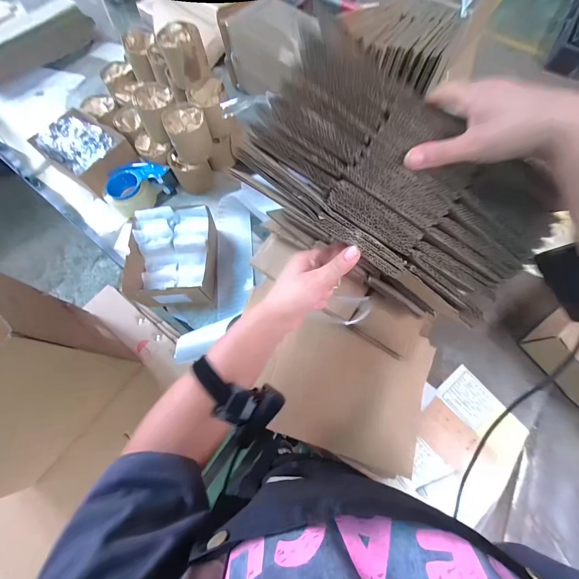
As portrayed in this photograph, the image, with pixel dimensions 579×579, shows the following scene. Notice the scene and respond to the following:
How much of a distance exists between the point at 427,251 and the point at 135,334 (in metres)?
0.72

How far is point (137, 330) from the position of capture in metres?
0.72

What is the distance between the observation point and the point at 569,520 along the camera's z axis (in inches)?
17.86

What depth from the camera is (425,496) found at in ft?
1.52

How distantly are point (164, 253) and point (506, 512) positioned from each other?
0.80 m

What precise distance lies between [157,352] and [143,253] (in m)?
0.28

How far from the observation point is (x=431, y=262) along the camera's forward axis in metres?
0.29

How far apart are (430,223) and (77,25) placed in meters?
1.33

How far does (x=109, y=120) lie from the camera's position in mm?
699

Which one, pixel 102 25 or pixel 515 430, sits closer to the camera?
pixel 515 430

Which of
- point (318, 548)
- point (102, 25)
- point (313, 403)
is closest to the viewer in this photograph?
point (318, 548)

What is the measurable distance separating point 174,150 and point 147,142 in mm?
89

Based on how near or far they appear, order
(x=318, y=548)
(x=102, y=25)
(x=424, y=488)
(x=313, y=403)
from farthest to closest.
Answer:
(x=102, y=25) > (x=424, y=488) > (x=313, y=403) > (x=318, y=548)

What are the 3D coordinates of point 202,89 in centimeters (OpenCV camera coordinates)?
(-19.6, -44.9, 61.0)

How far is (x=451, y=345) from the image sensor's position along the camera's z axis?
0.56 metres

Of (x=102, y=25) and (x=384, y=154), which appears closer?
(x=384, y=154)

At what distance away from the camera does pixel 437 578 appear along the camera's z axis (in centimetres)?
15.9

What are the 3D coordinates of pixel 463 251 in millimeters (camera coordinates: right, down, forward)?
(185, -40, 289)

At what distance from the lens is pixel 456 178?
0.919 feet

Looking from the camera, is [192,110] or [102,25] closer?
[192,110]

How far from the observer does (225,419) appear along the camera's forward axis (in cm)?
27.8

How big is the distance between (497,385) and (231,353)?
0.55m

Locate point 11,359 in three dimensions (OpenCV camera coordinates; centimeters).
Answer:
(-48.4, 12.3, 47.4)
